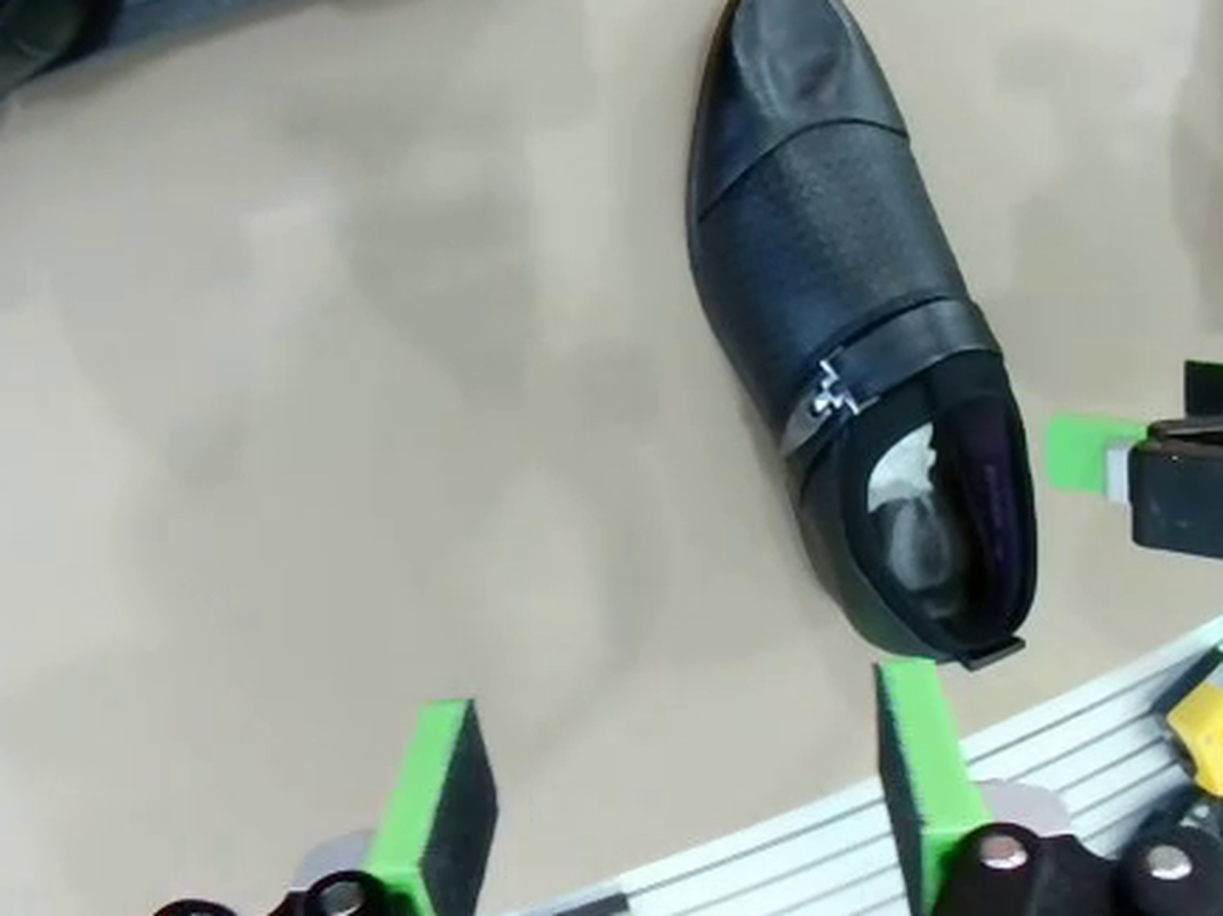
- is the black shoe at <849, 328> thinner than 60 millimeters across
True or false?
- False
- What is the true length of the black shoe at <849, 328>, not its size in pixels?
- Around 261 millimeters
